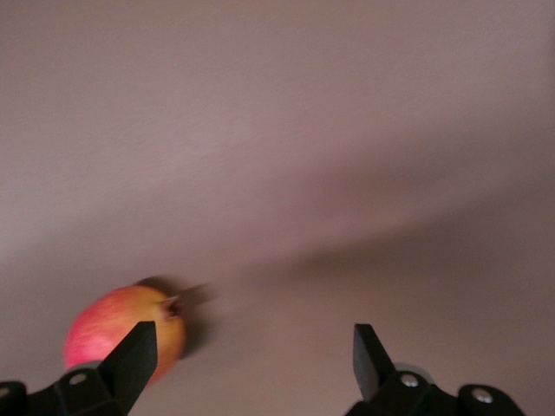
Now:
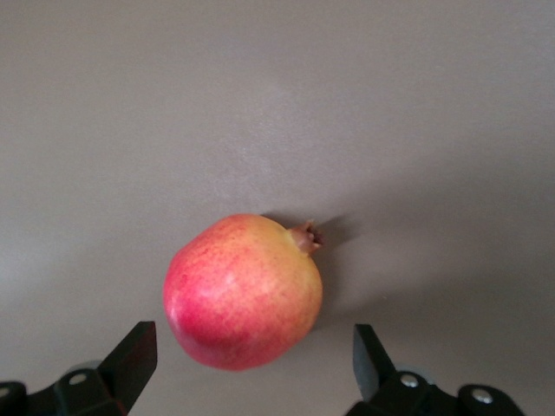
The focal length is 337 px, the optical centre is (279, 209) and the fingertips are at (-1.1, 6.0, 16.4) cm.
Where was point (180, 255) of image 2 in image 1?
[76, 322]
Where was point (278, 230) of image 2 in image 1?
[147, 307]
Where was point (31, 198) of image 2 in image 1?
out of view
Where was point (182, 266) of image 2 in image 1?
[76, 332]
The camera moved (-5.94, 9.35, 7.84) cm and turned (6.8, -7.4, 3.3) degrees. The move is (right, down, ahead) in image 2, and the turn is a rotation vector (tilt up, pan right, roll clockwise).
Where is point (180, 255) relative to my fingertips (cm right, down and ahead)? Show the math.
Same point in image 1: (76, 322)
Lens distortion: small
With the camera's turn undone = (76, 322) rotated by (-6.8, 7.4, -3.3) degrees = (131, 370)
Disparity in y = 370 - 255 = 115 px
Pixels from centre = 370 - 209 = 161 px
Depth = (focal length * move down - pixels from centre * move ahead) / disparity = (337 * 9.35 - 161 * 7.84) / 115 = (3150.95 - 1262.24) / 115 = 1888.71 / 115 = 16.4 cm
Right of the camera = (x - centre x) * depth / focal length = (180 - 279) * 16.4 / 337 = -4.8 cm
Down from the camera = (y - centre y) * depth / focal length = (255 - 209) * 16.4 / 337 = 2.2 cm
Offset = (right, down, depth) - fingertips = (-4.8, 2.2, 16.4) - (-1.1, 6.0, 16.4) = (-3.7, -3.8, 0.0) cm
If I closed now, would that point be between the fingertips? no
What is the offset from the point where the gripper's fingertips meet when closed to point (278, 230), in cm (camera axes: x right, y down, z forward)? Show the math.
Same point in image 1: (147, 307)
Lens distortion: small
With the camera's turn undone = (147, 307) rotated by (-6.8, 7.4, -3.3) degrees = (197, 353)
Disparity in y = 353 - 230 = 123 px
Pixels from centre = 353 - 209 = 144 px
Depth = (focal length * move down - pixels from centre * move ahead) / disparity = (337 * 9.35 - 144 * 7.84) / 123 = (3150.95 - 1128.96) / 123 = 2021.99 / 123 = 16.4 cm
Right of the camera = (x - centre x) * depth / focal length = (278 - 279) * 16.4 / 337 = 0.0 cm
Down from the camera = (y - centre y) * depth / focal length = (230 - 209) * 16.4 / 337 = 1.0 cm
Offset = (right, down, depth) - fingertips = (0.0, 1.0, 16.4) - (-1.1, 6.0, 16.4) = (1.1, -5.0, 0.0) cm
If I closed now, would that point be between the fingertips? no
